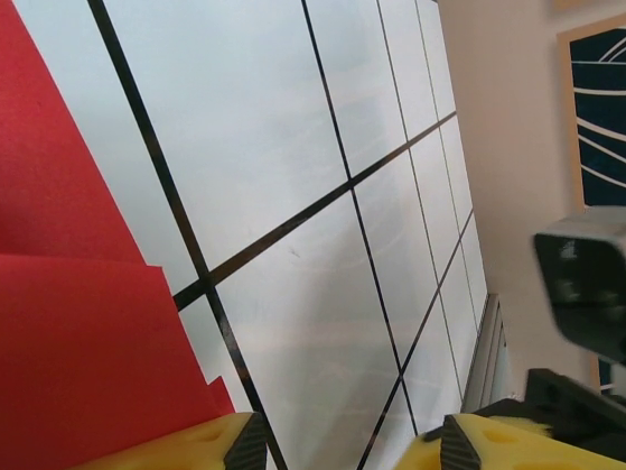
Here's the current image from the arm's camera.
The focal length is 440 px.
Before grasping the red paper at pixel <95, 375>, what lateral and vertical alignment move is needed (inches)?
Left: 1.7 in, up: 0.9 in.

